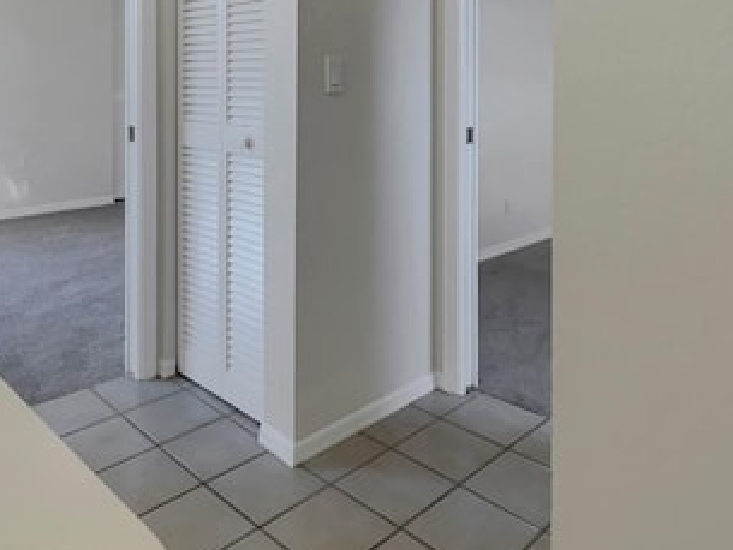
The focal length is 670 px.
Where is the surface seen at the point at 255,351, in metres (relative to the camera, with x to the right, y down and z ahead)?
(-0.39, 0.25, 2.35)

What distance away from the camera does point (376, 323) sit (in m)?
2.40

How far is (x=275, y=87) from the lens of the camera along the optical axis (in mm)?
2013

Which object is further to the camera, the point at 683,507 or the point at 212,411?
the point at 212,411

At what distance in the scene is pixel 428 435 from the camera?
2.38 m

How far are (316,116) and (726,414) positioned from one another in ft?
4.44

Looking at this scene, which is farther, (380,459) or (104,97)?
(104,97)

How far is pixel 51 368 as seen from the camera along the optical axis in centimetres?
277

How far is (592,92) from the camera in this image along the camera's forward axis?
3.88 feet

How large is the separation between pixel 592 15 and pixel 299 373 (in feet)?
4.57

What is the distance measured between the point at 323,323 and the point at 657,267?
4.02ft

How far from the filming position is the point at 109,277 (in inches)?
157

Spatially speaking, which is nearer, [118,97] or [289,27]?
[289,27]

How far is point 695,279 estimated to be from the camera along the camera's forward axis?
1.13 metres

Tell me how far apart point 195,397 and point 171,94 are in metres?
1.15

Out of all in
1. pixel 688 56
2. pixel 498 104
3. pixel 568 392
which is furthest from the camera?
pixel 498 104

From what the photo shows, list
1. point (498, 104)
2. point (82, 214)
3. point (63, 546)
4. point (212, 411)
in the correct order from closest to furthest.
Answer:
point (63, 546) → point (212, 411) → point (498, 104) → point (82, 214)

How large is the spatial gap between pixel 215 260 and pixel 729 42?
1.83 m

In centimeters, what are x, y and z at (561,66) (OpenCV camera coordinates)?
(35, -39, 121)

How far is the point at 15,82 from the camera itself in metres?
5.36

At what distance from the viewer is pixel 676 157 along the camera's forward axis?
3.64 ft

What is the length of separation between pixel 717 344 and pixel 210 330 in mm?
1814

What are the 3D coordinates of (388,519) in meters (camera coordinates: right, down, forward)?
(0.05, 0.65, 1.94)
